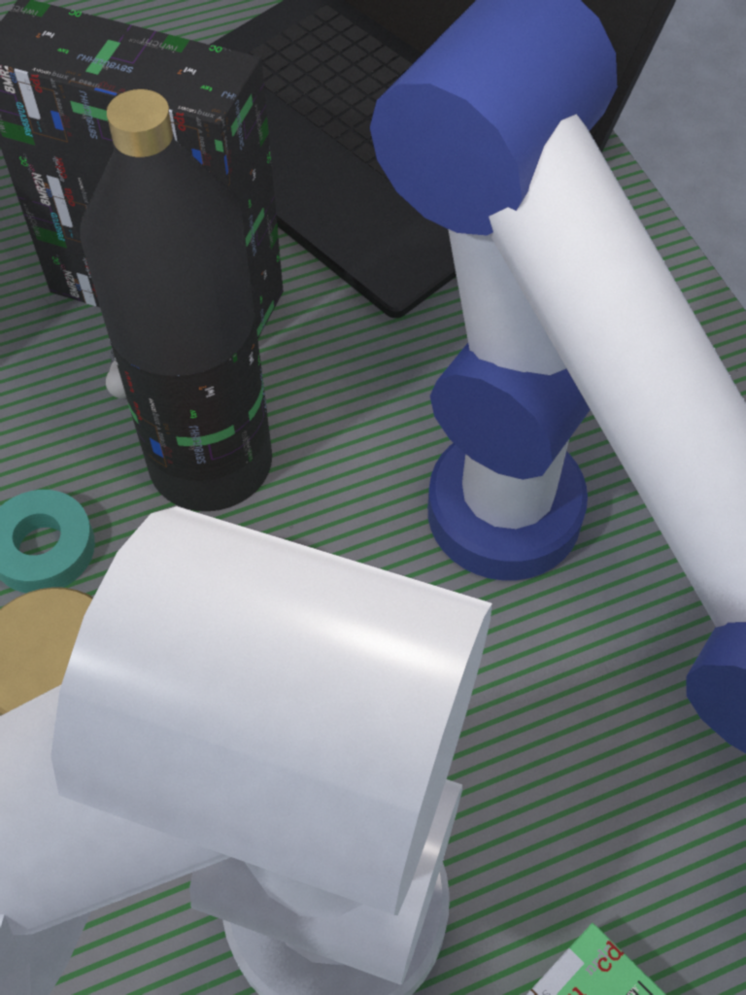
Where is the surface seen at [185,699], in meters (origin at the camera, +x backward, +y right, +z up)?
(-0.329, -0.051, -0.055)

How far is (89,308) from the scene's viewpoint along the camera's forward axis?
0.930 meters

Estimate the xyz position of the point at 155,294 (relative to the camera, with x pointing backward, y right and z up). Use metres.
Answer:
(-0.643, -0.115, 0.107)

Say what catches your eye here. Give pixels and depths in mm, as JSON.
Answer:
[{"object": "bottle", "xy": [178, 310], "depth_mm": 656}]

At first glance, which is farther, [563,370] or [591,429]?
[591,429]

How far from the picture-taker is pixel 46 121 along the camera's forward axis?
0.773 m

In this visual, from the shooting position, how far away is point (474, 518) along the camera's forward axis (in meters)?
0.794

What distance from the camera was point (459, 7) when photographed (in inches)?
40.31

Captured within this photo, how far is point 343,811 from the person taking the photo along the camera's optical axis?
323 millimetres

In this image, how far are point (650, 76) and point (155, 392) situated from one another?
1.605 m

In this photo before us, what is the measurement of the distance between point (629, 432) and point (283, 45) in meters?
0.668

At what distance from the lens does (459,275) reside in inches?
24.72

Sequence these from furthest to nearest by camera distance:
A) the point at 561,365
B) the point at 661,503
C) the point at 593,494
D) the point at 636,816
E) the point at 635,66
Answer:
the point at 635,66 > the point at 593,494 > the point at 636,816 > the point at 561,365 > the point at 661,503

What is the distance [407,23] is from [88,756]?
34.61 inches

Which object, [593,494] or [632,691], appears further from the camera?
[593,494]

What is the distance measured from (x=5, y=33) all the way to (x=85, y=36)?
0.051 metres

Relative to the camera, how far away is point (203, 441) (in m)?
0.764

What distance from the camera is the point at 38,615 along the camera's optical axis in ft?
2.229
